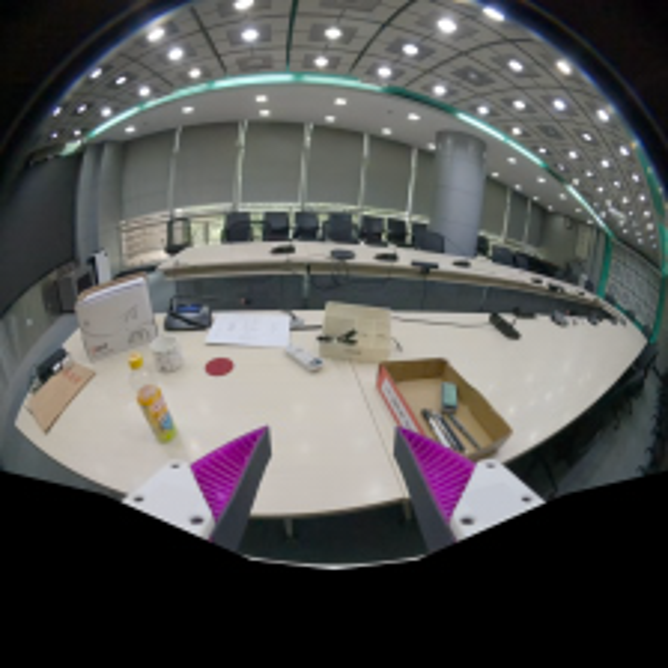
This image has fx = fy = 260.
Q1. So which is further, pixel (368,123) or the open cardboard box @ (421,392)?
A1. pixel (368,123)

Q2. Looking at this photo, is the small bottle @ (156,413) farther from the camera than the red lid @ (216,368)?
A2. no

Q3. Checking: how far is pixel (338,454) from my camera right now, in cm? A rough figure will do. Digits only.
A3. 50

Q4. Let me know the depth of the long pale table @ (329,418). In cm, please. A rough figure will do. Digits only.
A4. 59

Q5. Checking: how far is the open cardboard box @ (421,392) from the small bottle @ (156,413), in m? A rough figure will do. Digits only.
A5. 0.66

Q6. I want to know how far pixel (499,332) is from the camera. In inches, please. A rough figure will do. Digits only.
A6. 43

